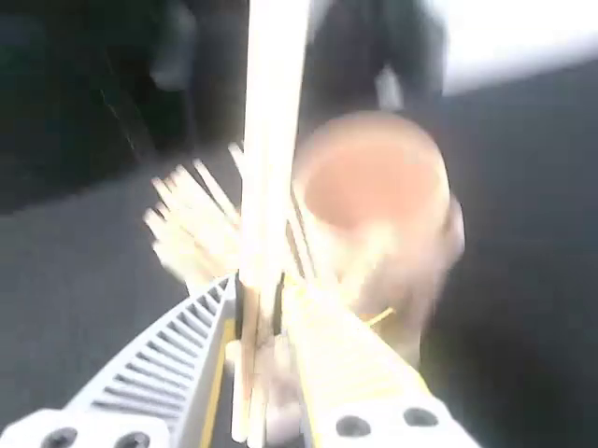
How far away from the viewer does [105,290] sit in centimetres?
42.6

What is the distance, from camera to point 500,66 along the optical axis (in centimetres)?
55.9

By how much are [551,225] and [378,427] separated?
394mm

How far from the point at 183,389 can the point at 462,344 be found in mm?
315

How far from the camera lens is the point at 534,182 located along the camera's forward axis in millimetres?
422

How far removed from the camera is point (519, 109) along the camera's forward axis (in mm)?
481

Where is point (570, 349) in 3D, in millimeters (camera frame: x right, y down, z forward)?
(219, 102, 330)

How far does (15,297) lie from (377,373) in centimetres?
46.6

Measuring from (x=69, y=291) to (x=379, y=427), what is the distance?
17.06 inches

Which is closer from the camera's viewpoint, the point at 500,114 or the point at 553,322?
the point at 553,322

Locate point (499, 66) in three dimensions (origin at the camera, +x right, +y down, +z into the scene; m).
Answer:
(0.280, -0.202, 0.566)

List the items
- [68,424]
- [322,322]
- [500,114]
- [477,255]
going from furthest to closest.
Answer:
[500,114]
[477,255]
[322,322]
[68,424]

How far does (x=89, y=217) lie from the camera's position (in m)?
0.489

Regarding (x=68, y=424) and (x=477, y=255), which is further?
(x=477, y=255)

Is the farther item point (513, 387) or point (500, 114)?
point (500, 114)

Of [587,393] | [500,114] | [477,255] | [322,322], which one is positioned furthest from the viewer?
[500,114]

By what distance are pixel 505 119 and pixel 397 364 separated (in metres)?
0.465

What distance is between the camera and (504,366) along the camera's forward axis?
1.086 feet

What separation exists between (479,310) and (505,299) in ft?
0.079

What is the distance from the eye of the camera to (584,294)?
0.352 meters

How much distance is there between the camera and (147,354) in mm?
91

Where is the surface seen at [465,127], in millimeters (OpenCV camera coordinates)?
(199, -102, 479)

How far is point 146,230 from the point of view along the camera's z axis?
0.463 meters
